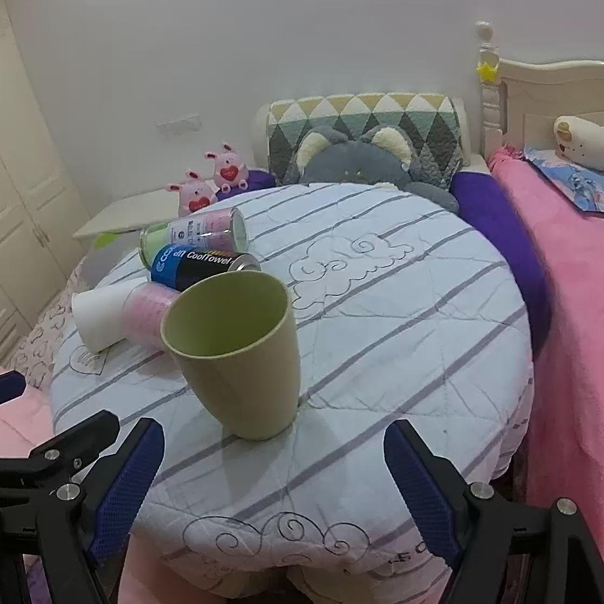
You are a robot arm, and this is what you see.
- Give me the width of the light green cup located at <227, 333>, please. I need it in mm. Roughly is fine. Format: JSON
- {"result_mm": 68}
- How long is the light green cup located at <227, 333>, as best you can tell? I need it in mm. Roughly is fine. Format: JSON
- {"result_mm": 112}
